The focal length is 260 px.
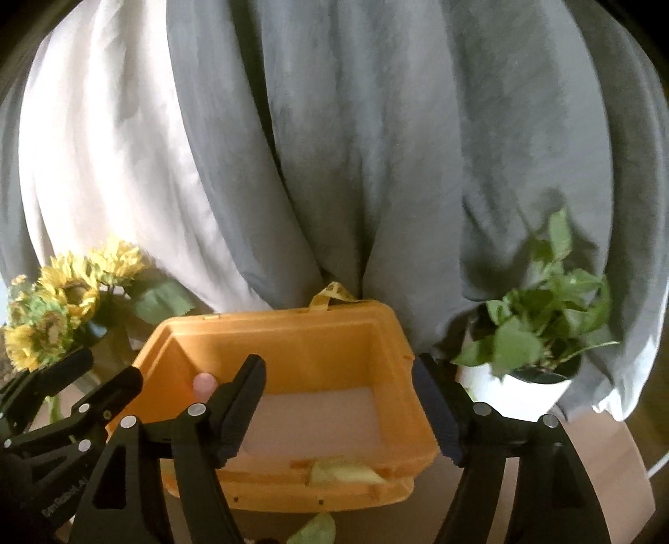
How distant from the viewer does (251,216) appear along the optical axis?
0.867ft

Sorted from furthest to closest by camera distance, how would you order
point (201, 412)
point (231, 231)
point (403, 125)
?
point (231, 231), point (403, 125), point (201, 412)

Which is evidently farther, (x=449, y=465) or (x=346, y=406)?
(x=346, y=406)

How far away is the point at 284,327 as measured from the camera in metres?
0.287

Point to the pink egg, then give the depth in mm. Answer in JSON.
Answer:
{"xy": [204, 383], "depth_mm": 282}

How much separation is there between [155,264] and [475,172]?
0.444 metres

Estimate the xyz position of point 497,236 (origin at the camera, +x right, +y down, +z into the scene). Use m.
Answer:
(0.204, -0.067, 0.279)

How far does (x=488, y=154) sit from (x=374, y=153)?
137 mm

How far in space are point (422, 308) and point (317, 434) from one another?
0.202 metres

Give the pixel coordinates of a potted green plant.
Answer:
[539, 334]

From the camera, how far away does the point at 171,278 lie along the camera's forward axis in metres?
0.313

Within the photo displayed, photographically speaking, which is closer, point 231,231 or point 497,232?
point 497,232

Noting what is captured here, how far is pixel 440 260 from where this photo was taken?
0.851 feet

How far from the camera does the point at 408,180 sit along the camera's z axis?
204 millimetres

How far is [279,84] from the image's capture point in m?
0.189

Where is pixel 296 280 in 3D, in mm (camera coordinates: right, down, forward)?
(-51, -10, 316)

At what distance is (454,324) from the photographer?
365 mm

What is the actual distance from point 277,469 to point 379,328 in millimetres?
183

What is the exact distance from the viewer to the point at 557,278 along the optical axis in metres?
0.157
